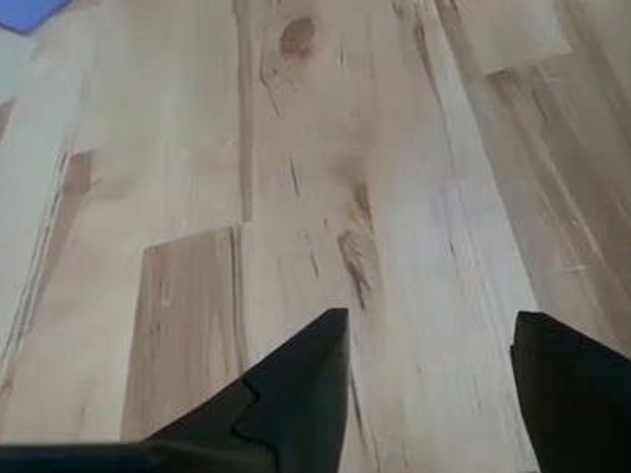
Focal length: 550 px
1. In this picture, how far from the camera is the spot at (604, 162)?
Around 0.171 m
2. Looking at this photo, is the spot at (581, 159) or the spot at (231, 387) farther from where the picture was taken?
The spot at (581, 159)
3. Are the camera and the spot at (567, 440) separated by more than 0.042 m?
Yes
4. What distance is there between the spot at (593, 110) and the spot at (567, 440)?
Around 0.145 m
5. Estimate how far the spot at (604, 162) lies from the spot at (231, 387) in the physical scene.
Around 0.150 m
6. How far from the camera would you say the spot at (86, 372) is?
Around 0.194 m
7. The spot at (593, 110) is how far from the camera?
Around 0.185 m
